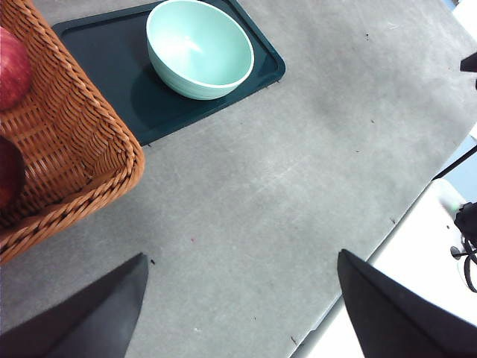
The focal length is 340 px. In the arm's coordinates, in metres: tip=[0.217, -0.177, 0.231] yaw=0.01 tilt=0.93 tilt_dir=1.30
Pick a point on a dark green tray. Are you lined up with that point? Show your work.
Dark green tray: at (106, 42)
Where the gripper would land if it went straight down: (162, 327)
Gap right in the image ≈ -0.099 m
Gap up in the image ≈ 0.292 m
Image right, in the arm's axes = (cos(yaw), sin(yaw)) = (cos(0.01), sin(0.01)) = (1.000, 0.010)
Image up, in the arm's axes = (-sin(yaw), cos(yaw)) = (-0.010, 1.000)
Move = gap right × image right + gap up × image up = -0.099 × (1.000, 0.010) + 0.292 × (-0.010, 1.000) = (-0.102, 0.291) m
Goal = tip + move = (0.217, -0.177) + (-0.102, 0.291) = (0.115, 0.114) m
Length of the move = √((-0.102)² + 0.291²) = 0.308 m
Lined up (within 0.02 m)? 0.308 ≥ 0.02, so no
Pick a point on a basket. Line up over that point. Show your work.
Basket: at (83, 156)
Where the gripper would land if it went straight down: (162, 327)
Gap right in the image ≈ -0.092 m
Gap up in the image ≈ 0.138 m
Image right, in the arm's axes = (cos(yaw), sin(yaw)) = (cos(0.01), sin(0.01)) = (1.000, 0.010)
Image up, in the arm's axes = (-sin(yaw), cos(yaw)) = (-0.010, 1.000)
Move = gap right × image right + gap up × image up = -0.092 × (1.000, 0.010) + 0.138 × (-0.010, 1.000) = (-0.093, 0.137) m
Goal = tip + move = (0.217, -0.177) + (-0.093, 0.137) = (0.124, -0.040) m
Length of the move = √((-0.093)² + 0.137²) = 0.166 m
Lined up to begin with (within 0.02 m)? 0.166 ≥ 0.02, so no
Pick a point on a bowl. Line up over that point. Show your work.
Bowl: at (201, 51)
Where the gripper would land if it went straight down: (162, 327)
Gap right in the image ≈ 0.008 m
Gap up in the image ≈ 0.318 m
Image right, in the arm's axes = (cos(yaw), sin(yaw)) = (cos(0.01), sin(0.01)) = (1.000, 0.010)
Image up, in the arm's axes = (-sin(yaw), cos(yaw)) = (-0.010, 1.000)
Move = gap right × image right + gap up × image up = 0.008 × (1.000, 0.010) + 0.318 × (-0.010, 1.000) = (0.005, 0.318) m
Goal = tip + move = (0.217, -0.177) + (0.005, 0.318) = (0.222, 0.141) m
Length of the move = √(0.005² + 0.318²) = 0.318 m
Lined up to begin with (within 0.02 m)? 0.318 ≥ 0.02, so no
